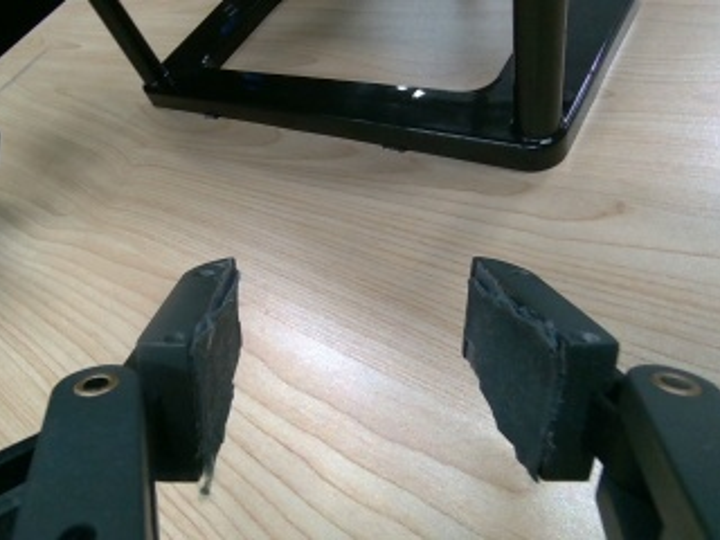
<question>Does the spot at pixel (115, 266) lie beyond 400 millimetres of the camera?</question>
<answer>No.</answer>
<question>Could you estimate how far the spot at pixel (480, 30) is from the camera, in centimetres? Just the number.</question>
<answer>26.7</answer>
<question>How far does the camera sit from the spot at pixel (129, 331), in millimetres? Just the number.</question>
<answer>217</answer>
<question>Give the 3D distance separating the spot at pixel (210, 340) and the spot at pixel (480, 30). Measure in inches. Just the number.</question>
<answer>10.0</answer>
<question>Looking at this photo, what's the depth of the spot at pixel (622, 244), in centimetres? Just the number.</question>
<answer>17.7</answer>
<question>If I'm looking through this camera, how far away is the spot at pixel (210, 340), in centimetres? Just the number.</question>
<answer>7.3</answer>
